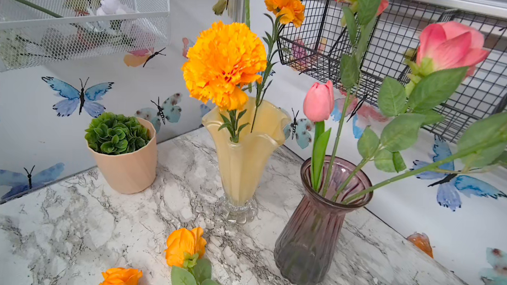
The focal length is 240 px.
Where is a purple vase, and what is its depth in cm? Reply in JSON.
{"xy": [311, 218], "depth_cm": 35.3}
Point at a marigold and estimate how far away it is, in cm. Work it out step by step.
Location: (227, 58)
Edge pixels: (194, 45), (253, 81)
Size in pixels = sqrt((253 - 194)^2 + (81 - 45)^2) = 69 px
Physical size: about 6.1 cm
Distance = focal length * physical size / size in pixels = 240 * 6.1 / 69 = 21.2 cm
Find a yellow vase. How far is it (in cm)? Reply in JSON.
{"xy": [244, 156], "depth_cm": 38.5}
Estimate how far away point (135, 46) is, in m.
0.429
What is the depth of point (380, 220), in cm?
56.9
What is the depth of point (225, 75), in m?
0.206
